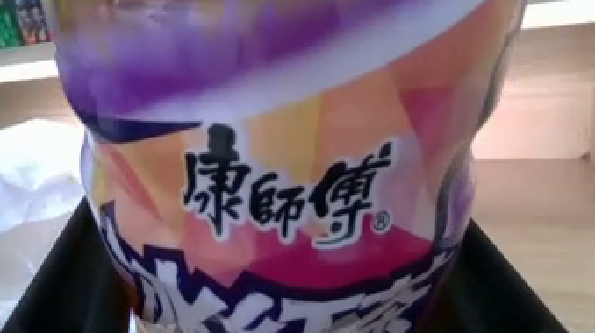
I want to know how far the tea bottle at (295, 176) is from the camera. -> around 0.068 meters
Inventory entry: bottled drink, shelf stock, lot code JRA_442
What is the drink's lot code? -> The drink's lot code is JRA_442.
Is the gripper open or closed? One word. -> Open
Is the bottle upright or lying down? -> The bottle is upright.
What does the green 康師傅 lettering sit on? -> The 康師傅 lettering is black, not green, and it sits on a colorful patterned label.
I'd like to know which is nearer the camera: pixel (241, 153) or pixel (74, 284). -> pixel (241, 153)
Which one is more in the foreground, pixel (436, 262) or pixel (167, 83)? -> pixel (167, 83)
